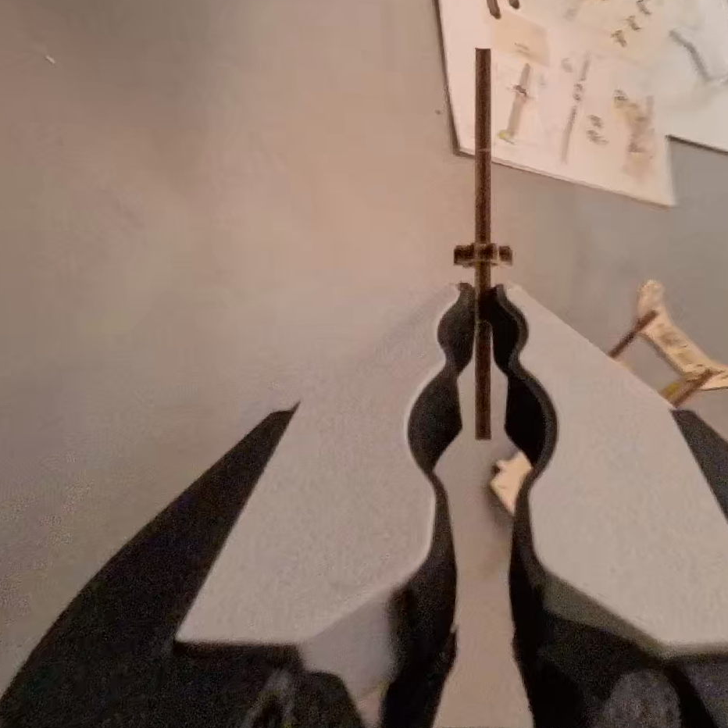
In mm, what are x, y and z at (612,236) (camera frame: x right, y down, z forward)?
(133, -68, 314)

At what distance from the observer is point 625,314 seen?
1.012 ft

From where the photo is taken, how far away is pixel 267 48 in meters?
0.231

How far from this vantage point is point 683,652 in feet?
0.192

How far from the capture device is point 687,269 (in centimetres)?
34.6

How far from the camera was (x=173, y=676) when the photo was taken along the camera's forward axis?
66mm

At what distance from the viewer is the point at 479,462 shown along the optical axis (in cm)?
24.4

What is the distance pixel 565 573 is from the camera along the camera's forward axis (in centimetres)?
6.8

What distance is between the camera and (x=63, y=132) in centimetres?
19.4

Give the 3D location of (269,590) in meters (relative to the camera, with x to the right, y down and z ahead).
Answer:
(-0.009, 0.025, 0.072)

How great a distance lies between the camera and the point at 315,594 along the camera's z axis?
0.071m

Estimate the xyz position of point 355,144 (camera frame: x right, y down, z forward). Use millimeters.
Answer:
(-1, -83, 242)
